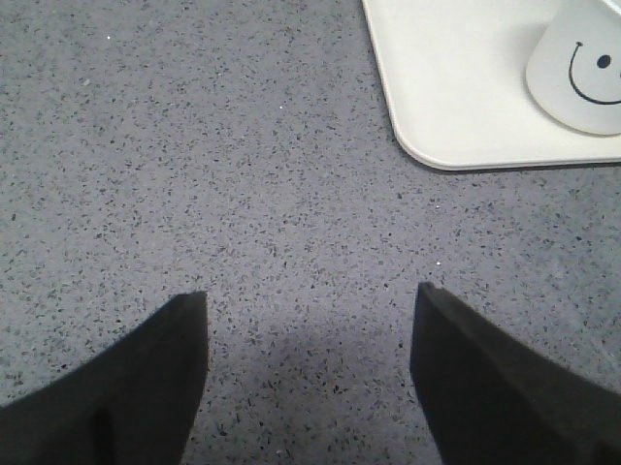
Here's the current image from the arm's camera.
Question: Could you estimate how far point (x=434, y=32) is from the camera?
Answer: I'd say 36.4 centimeters.

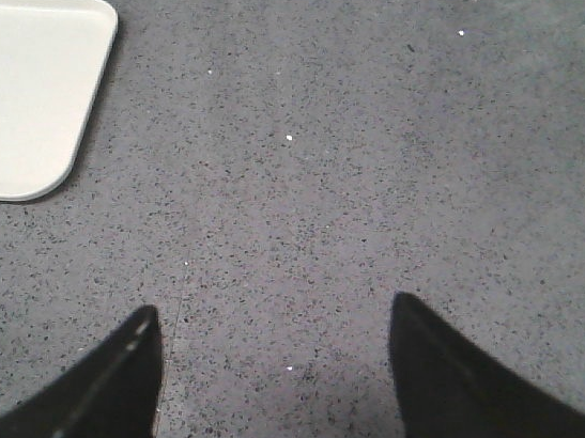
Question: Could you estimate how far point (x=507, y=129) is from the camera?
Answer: I'd say 42.8 centimeters.

